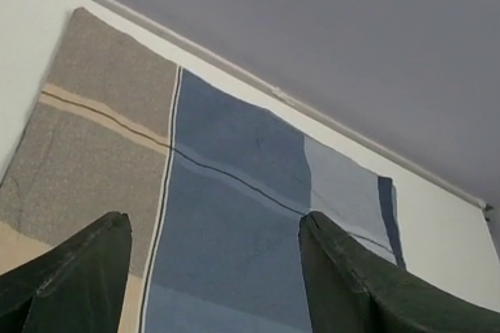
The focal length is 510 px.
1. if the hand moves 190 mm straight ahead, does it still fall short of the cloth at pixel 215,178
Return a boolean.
true
